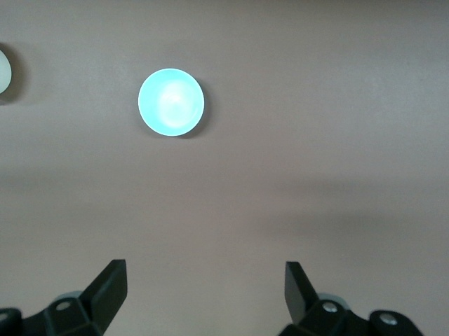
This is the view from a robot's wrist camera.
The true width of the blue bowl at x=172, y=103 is 12cm.
